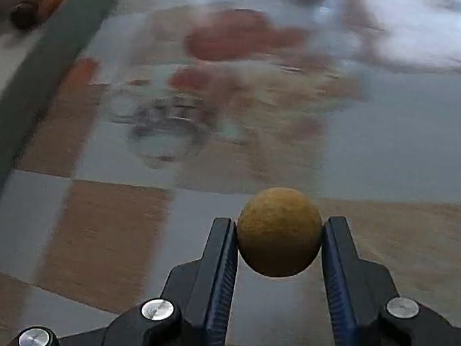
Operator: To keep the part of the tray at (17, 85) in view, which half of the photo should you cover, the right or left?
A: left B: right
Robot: B
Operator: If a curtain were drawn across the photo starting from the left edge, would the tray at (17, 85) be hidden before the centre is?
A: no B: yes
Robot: B
